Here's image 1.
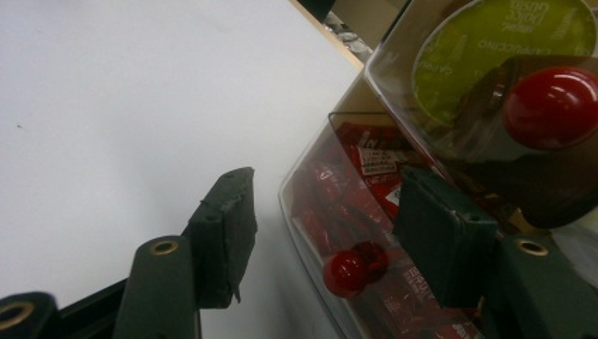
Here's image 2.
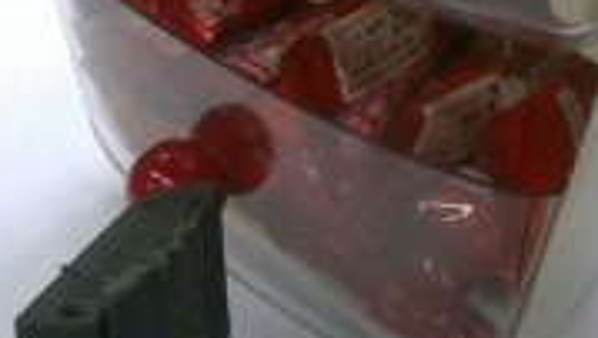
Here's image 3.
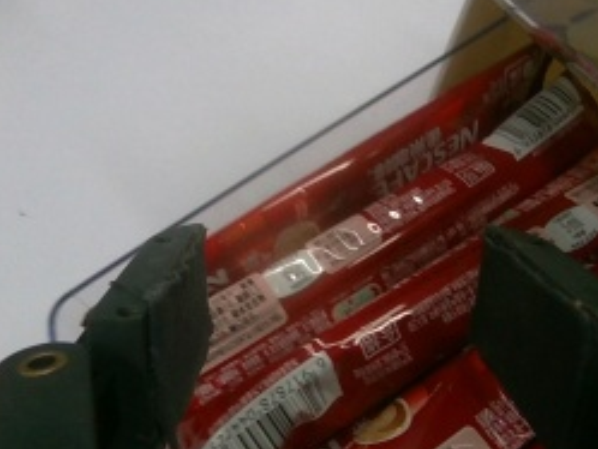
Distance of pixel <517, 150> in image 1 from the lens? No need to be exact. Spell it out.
eight centimetres
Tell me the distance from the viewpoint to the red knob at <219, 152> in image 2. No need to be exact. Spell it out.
thirteen centimetres
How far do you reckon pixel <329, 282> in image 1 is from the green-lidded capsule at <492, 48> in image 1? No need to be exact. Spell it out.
ten centimetres
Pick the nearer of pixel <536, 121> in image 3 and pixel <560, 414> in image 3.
pixel <560, 414> in image 3
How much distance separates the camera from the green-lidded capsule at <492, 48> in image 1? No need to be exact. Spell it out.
ten centimetres
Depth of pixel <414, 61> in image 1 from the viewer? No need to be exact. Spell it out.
eleven centimetres
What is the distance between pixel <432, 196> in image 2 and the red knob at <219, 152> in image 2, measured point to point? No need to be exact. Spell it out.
four centimetres
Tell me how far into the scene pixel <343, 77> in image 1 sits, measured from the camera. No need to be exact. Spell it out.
thirty-eight centimetres
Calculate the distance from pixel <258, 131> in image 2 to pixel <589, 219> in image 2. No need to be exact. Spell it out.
six centimetres
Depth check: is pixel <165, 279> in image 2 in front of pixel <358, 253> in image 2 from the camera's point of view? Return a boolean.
true
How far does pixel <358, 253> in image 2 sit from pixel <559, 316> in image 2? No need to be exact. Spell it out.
five centimetres
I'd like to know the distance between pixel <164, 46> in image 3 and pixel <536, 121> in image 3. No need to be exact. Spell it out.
nineteen centimetres
